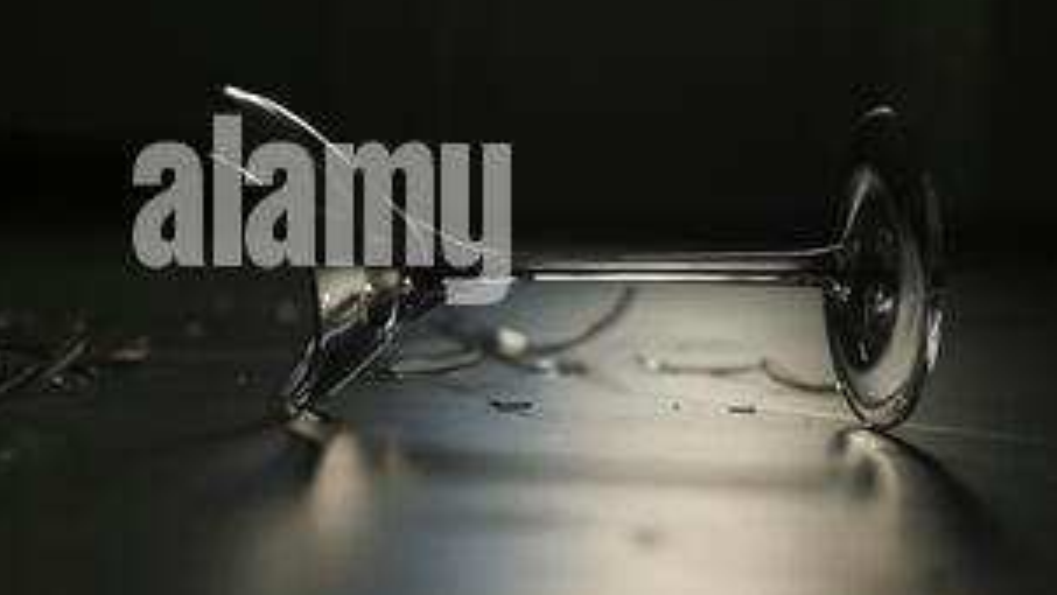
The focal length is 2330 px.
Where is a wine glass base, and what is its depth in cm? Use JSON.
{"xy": [887, 278], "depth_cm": 49.5}
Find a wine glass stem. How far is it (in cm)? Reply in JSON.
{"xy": [691, 267], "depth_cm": 50.9}
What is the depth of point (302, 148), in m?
0.48
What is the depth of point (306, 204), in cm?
49.0
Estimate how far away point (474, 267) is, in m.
0.51
